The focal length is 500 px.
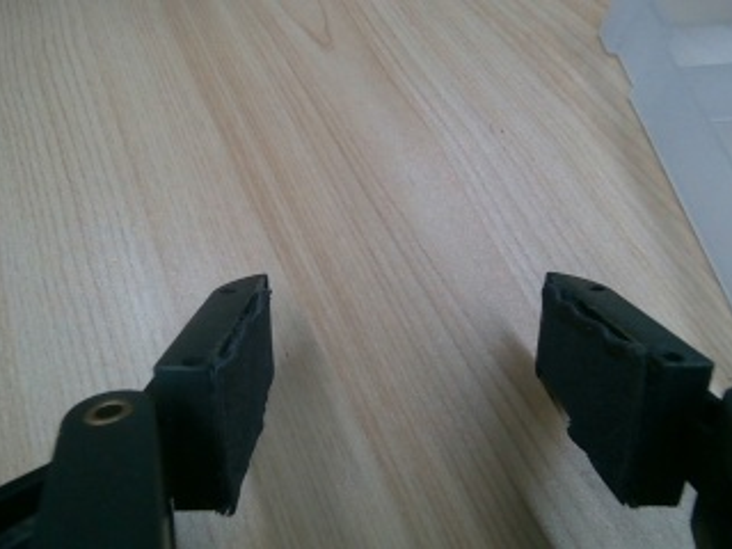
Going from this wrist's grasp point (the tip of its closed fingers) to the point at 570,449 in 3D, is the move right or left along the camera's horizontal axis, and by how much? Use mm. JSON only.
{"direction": "right", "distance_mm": 33}

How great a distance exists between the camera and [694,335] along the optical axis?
0.111 meters

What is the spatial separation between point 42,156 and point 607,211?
15.1 centimetres

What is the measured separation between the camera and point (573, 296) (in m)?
0.081

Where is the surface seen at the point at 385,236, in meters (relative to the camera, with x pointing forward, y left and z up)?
(0.123, -0.005, 0.009)

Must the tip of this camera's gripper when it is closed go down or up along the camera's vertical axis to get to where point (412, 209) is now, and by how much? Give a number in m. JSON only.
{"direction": "up", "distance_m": 0.023}

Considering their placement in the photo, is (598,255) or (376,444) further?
(598,255)

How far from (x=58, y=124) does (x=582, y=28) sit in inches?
6.43

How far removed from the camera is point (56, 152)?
13.6 centimetres

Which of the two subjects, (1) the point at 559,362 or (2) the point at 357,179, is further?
(2) the point at 357,179

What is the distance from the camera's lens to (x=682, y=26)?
0.160 meters

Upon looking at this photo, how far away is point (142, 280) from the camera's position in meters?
0.117

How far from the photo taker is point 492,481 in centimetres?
9.7

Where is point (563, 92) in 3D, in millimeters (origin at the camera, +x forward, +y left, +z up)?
(147, -58, 54)

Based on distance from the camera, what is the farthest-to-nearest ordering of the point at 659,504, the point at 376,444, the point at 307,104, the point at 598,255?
the point at 307,104
the point at 598,255
the point at 376,444
the point at 659,504

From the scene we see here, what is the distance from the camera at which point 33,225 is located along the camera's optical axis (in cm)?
12.5

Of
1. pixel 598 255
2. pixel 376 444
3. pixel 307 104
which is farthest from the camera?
pixel 307 104

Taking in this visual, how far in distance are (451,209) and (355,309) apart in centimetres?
3.7

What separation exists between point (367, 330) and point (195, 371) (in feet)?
0.179

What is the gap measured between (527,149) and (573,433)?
82mm

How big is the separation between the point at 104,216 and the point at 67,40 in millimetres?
74

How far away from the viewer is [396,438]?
0.329 ft

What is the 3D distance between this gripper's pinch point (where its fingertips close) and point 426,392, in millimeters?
20

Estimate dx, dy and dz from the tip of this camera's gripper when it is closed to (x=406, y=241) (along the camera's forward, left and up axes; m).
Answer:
(0.010, -0.002, 0.015)

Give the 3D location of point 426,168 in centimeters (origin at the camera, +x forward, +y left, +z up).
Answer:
(13.3, -1.6, 2.8)

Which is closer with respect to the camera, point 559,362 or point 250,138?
point 559,362

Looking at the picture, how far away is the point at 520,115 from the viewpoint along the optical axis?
0.142 meters
